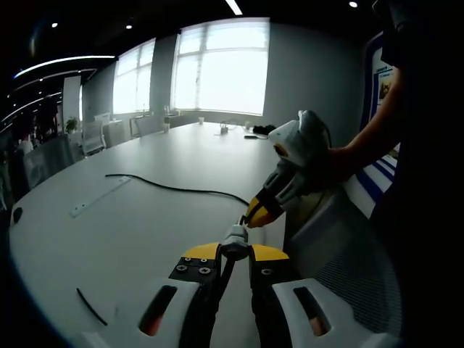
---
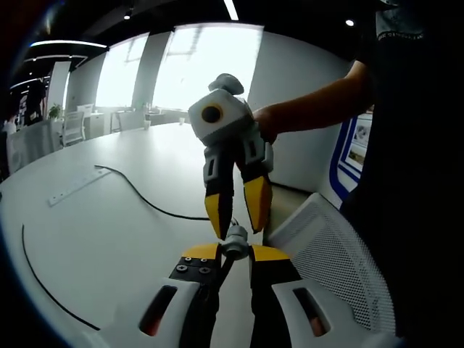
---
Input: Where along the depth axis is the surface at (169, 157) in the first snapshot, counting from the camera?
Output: approx. 75.1 centimeters
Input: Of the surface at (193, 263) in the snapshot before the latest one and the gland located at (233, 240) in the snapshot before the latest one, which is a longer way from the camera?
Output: the gland located at (233, 240) in the snapshot before the latest one
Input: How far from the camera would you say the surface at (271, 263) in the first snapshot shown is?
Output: approx. 7.8 centimeters
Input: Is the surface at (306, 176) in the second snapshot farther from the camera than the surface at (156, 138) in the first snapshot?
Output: yes
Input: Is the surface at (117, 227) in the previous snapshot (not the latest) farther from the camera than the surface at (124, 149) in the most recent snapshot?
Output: no
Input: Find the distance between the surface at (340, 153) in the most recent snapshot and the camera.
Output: approx. 171.6 centimeters
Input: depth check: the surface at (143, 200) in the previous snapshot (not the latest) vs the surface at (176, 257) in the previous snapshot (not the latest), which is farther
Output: the surface at (143, 200) in the previous snapshot (not the latest)
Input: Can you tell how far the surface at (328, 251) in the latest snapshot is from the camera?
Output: approx. 19.9 centimeters
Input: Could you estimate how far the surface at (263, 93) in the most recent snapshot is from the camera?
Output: approx. 207.0 centimeters
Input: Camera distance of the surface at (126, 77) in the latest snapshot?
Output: approx. 250.3 centimeters
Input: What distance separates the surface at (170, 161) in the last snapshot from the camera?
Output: approx. 65.3 centimeters
